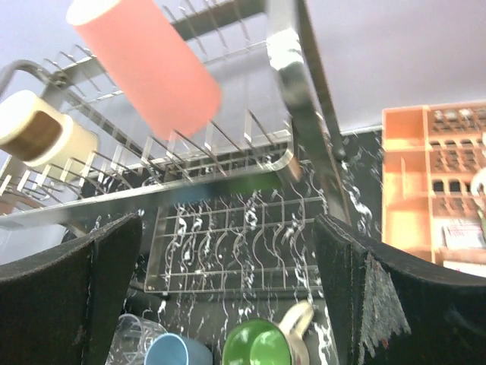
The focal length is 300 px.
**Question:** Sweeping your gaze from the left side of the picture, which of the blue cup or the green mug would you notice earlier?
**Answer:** the blue cup

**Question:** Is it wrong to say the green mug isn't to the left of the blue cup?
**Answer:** no

